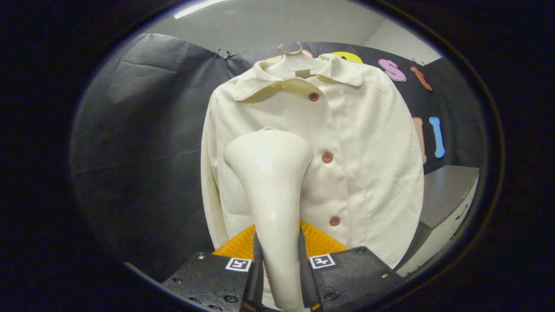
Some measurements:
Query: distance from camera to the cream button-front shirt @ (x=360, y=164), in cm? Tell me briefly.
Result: It's roughly 17.1 cm from the lens.
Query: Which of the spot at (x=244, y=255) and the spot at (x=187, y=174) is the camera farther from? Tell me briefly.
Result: Farther: the spot at (x=187, y=174)
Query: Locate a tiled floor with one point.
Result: I don't see a tiled floor.
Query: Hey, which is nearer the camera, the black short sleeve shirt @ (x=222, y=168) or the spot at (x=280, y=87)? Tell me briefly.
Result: I can't tell, because I don't see any black short sleeve shirt.
